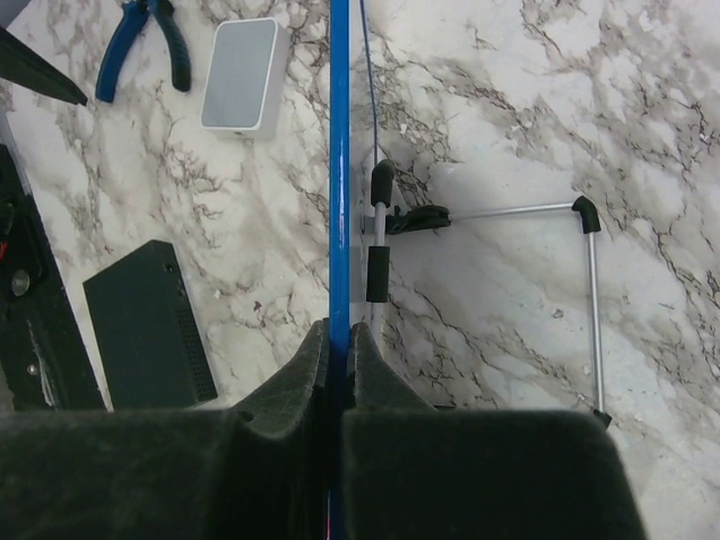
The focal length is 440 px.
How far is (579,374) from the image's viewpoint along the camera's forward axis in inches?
11.59

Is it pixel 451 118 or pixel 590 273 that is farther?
pixel 451 118

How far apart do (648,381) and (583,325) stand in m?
0.05

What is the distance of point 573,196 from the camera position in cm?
30.7

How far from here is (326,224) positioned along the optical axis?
0.38 meters

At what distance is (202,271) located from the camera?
0.42 m

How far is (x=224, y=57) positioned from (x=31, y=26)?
34.2cm

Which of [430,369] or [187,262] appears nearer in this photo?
[430,369]

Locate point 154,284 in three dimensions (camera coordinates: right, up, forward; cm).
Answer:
(-19.0, -1.3, 40.9)

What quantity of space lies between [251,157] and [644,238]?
1.065 feet

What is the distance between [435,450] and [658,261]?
315 millimetres

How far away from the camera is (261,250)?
397mm

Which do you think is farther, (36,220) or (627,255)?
(36,220)

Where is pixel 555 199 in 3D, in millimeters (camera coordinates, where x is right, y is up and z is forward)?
(138, 50, 311)

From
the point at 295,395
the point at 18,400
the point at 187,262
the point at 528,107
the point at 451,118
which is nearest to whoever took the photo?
the point at 295,395

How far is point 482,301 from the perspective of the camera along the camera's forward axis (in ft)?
1.06

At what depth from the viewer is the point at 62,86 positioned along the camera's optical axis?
189 mm

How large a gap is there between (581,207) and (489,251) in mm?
68

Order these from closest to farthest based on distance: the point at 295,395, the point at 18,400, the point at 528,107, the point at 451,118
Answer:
the point at 295,395 → the point at 528,107 → the point at 451,118 → the point at 18,400

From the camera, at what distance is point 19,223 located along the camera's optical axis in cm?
51.6

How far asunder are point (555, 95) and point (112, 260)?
444 millimetres

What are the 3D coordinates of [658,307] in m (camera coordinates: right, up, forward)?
(0.193, -0.024, 0.281)

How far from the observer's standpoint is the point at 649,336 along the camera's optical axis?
0.28m
